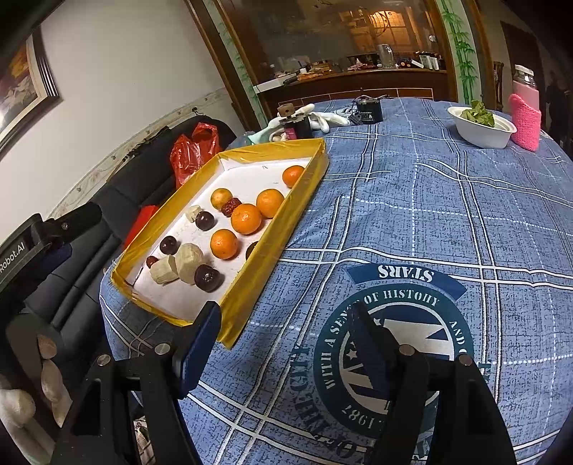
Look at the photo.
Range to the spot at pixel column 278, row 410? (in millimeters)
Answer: 115 mm
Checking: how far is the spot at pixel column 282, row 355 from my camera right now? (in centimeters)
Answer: 14.3 cm
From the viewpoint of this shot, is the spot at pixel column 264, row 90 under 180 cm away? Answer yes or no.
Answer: yes
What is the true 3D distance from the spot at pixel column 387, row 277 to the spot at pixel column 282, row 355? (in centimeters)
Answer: 10.5 cm
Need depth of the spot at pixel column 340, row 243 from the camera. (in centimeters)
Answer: 21.2 cm
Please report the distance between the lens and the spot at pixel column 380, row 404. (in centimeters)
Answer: 10.2 cm
